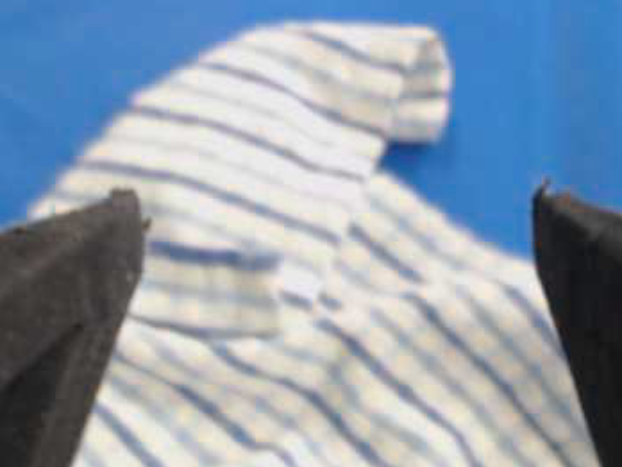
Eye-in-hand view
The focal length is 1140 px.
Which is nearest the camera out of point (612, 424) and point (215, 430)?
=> Point (612, 424) is closest.
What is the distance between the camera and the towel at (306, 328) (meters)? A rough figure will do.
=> It's 0.41 meters away.
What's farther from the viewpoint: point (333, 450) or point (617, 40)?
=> I'd go with point (617, 40).
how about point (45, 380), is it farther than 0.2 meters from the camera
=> No
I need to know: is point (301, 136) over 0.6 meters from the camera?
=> No
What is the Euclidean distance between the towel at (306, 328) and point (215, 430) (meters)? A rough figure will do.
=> Straight line: 0.05 meters.
